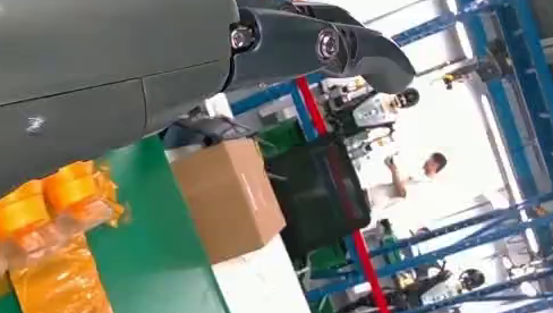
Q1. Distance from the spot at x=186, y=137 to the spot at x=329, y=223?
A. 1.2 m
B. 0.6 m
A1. A.

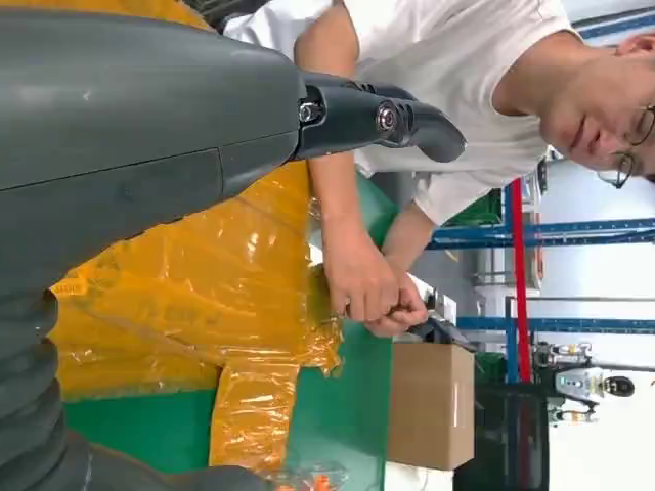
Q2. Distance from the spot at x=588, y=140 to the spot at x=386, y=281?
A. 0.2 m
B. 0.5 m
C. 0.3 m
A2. C.

